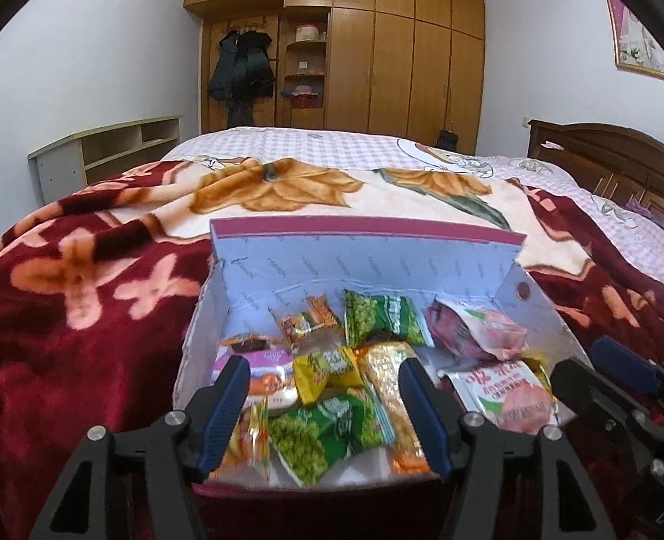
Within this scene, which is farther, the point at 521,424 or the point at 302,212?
the point at 302,212

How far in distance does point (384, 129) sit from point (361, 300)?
2737 millimetres

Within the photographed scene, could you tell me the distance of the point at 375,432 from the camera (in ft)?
0.45

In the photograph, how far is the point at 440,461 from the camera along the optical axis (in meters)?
0.06

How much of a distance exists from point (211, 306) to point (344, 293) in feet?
0.36

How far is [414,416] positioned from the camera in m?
0.09

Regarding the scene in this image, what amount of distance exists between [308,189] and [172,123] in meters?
1.80

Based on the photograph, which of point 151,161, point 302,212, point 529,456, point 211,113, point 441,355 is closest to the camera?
point 529,456

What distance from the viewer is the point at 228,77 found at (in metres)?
2.40

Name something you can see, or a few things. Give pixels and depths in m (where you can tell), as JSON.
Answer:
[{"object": "open box", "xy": [287, 267], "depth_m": 0.227}, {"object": "low shelf", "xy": [105, 154], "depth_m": 1.046}, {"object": "green pea packets", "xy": [384, 316], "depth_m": 0.210}, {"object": "red floral blanket", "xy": [53, 323]}]

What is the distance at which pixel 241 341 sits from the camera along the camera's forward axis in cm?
19.4

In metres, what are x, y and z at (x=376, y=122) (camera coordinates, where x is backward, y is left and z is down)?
(-2.490, -0.440, -1.420)

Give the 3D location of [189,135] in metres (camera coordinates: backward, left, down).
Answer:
(-2.554, 1.501, -1.456)

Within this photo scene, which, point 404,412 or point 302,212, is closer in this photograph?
point 404,412

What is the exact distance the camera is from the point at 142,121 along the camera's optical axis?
1209 millimetres

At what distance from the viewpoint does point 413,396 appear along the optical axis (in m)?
0.10

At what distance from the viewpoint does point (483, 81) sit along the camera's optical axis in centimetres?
221.7

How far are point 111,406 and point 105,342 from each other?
0.222 feet
